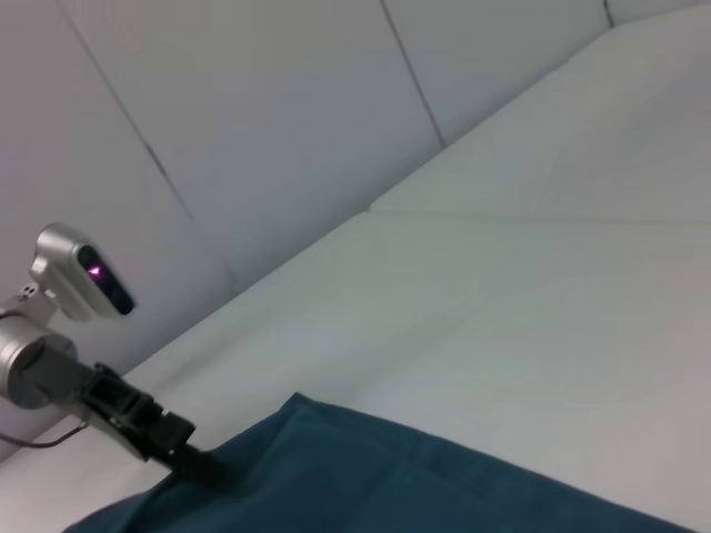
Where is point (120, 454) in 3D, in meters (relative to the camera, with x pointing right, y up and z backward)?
(-0.234, -0.180, -0.658)

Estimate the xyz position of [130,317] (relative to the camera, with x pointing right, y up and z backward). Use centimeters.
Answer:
(-30.3, -6.3, -88.7)

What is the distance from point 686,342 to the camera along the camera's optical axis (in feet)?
1.387

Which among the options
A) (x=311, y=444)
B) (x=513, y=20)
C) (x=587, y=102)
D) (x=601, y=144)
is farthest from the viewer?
(x=513, y=20)

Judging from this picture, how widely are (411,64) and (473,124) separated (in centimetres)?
14.8

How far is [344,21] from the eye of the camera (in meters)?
0.951

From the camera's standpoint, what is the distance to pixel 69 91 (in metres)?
0.816

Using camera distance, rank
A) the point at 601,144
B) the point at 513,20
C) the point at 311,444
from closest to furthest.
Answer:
the point at 311,444
the point at 601,144
the point at 513,20

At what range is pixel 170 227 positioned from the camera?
897 mm

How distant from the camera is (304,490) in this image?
1.427 feet

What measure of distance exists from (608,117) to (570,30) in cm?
37.8

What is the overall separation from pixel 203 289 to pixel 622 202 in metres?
0.559

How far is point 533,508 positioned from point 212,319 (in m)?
0.603

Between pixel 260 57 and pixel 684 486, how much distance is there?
2.482 feet

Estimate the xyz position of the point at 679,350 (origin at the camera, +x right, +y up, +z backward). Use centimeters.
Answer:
(19.6, -5.0, -41.9)

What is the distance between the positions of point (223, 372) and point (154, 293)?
0.783ft

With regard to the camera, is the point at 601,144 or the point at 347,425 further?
the point at 601,144

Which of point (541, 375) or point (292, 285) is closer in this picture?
point (541, 375)

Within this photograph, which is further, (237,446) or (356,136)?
(356,136)

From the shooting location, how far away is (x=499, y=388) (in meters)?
0.469

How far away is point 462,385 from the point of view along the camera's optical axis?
19.39 inches

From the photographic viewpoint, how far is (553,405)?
1.404 feet

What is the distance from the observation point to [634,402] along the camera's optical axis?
39.8 cm
